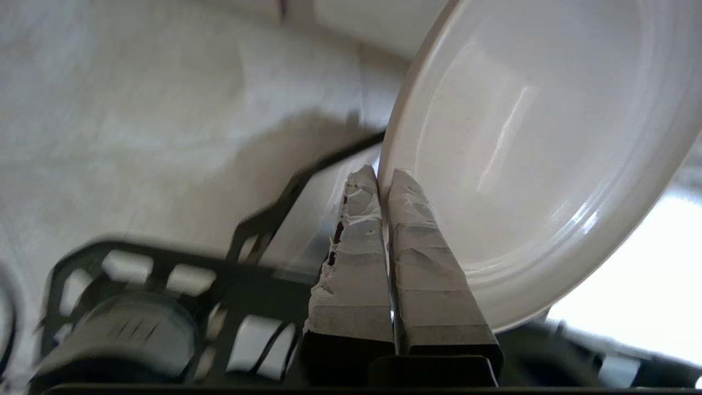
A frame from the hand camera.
viewer distance to the surface at (105,57) - 63.9 centimetres
farther from camera (the surface at (573,373) vs the surface at (541,270)) - the surface at (573,373)
sensor-to-surface at (65,201) distance - 69.6 centimetres
distant one of the cream plate located at (526,152), the surface at (32,78) - the surface at (32,78)
farther from viewpoint the surface at (89,333) vs the surface at (47,261) - the surface at (47,261)
